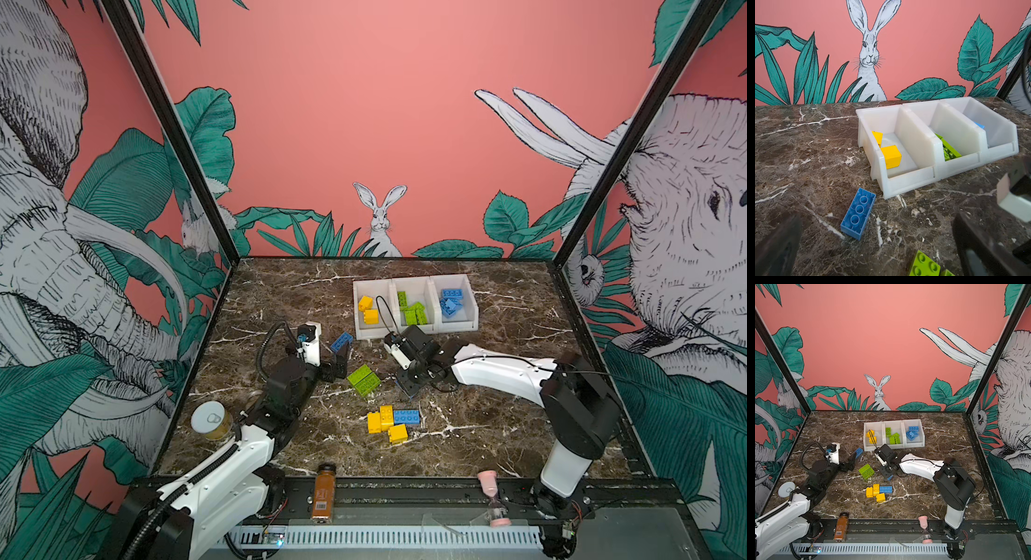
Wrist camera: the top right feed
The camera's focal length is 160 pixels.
(1) How wide is the loose blue brick at column 858, row 213, so I know how far to open the claw? (in centimeters) Return JSON.
Solution: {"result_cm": 3.4}
(2) Depth of the loose blue brick at column 858, row 213 from the viewer? (in centimeters) Return JSON.
Solution: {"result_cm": 23.8}
